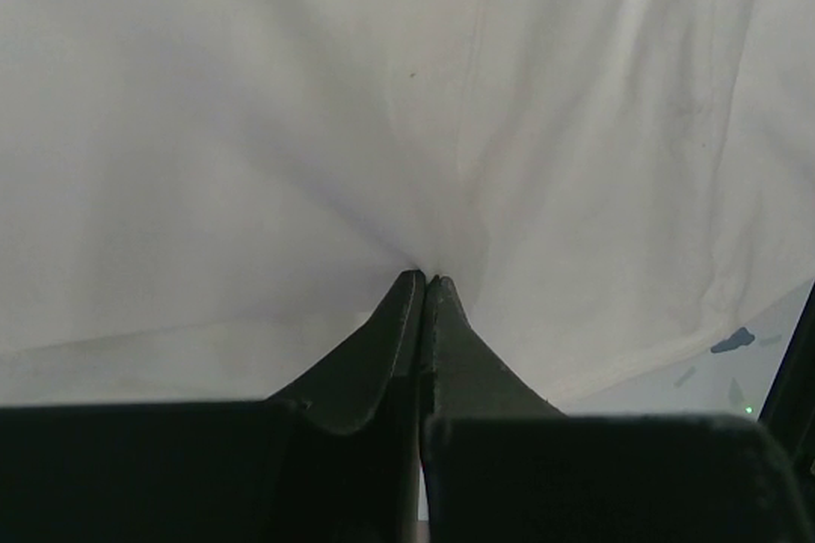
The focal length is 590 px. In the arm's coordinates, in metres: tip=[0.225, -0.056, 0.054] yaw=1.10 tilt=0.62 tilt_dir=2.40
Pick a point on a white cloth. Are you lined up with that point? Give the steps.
White cloth: at (598, 71)
Spot straight below the gripper: (406, 232)
Error right in the picture ≈ 0.065 m
Error up in the picture ≈ 0.050 m
Picture right, in the arm's axes = (cos(yaw), sin(yaw)) = (cos(1.10), sin(1.10)) = (0.454, 0.891)
Picture up, in the arm's axes = (-sin(yaw), cos(yaw)) = (-0.891, 0.454)
Move = error right × picture right + error up × picture up = 0.065 × (0.454, 0.891) + 0.050 × (-0.891, 0.454) = (-0.015, 0.081) m
Goal = tip + move = (0.225, -0.056) + (-0.015, 0.081) = (0.210, 0.025) m
Distance to move = √((-0.015)² + 0.081²) = 0.082 m
Lined up (within 0.02 m)? 0.082 ≥ 0.02, so no
